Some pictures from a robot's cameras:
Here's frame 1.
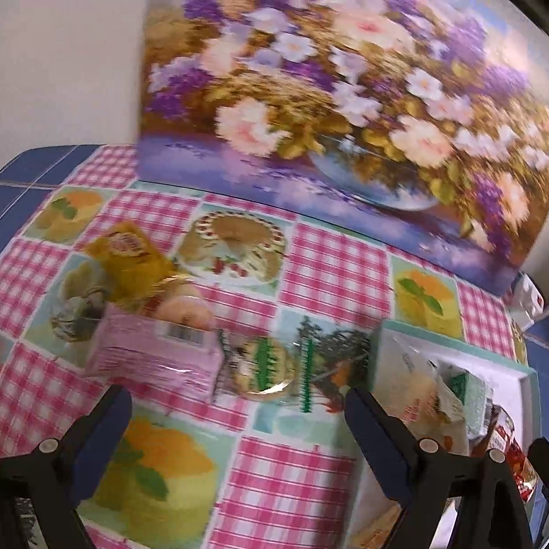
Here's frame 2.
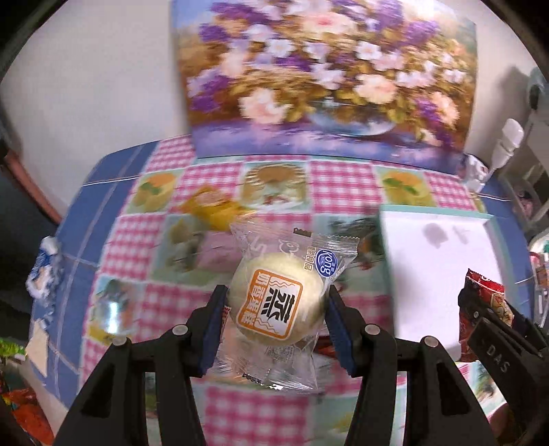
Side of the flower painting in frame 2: right.
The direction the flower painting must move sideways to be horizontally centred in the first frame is left.
